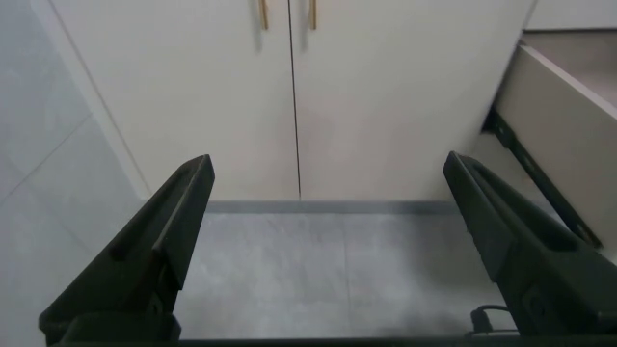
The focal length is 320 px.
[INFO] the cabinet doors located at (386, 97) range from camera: 25.4in
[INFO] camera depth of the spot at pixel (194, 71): 24.3in
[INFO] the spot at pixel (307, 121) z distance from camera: 27.3in
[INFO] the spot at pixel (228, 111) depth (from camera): 26.8in
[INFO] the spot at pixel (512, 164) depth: 29.9in
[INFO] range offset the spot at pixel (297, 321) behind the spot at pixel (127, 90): 4.2in
